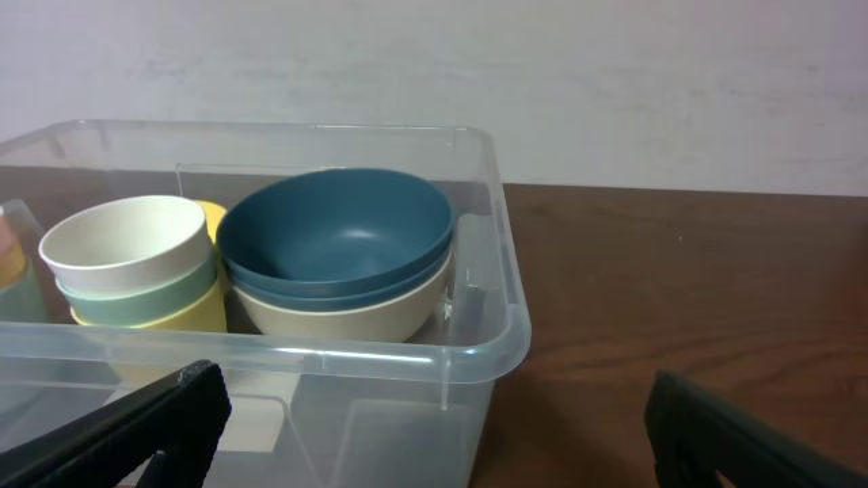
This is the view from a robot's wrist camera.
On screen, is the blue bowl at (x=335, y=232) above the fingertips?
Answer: Yes.
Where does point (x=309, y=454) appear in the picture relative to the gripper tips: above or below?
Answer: Below.
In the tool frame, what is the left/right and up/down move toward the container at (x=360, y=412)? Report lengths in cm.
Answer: 2.9 cm to the left and 6.9 cm down.
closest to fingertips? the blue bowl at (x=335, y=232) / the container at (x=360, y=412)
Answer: The container.
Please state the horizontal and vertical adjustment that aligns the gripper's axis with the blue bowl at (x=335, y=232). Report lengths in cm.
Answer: 8.3 cm to the left and 7.9 cm down.
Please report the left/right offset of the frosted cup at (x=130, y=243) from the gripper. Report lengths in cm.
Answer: 17.6 cm to the left.
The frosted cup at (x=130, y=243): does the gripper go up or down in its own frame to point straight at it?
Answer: Down.
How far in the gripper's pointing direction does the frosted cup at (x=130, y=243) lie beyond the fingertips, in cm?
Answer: About 15.9 cm.
